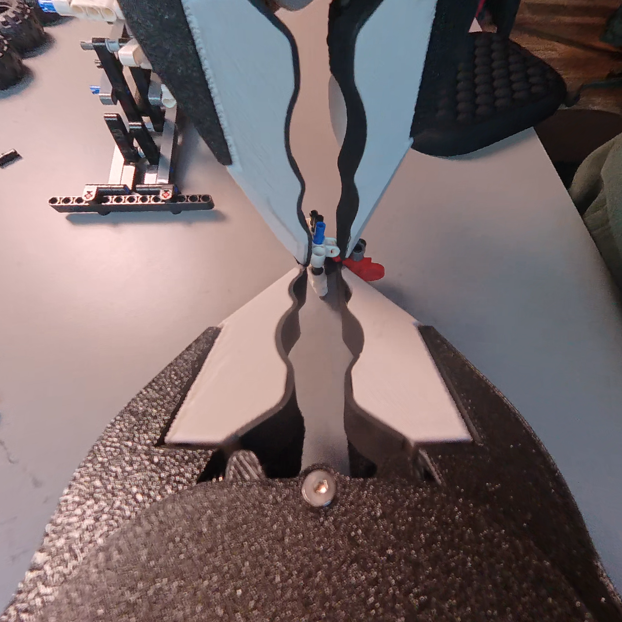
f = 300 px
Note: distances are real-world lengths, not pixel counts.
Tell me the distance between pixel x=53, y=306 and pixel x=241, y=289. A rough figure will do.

11 centimetres

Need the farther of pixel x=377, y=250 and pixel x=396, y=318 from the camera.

Pixel x=377, y=250

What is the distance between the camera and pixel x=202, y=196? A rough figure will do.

20 centimetres

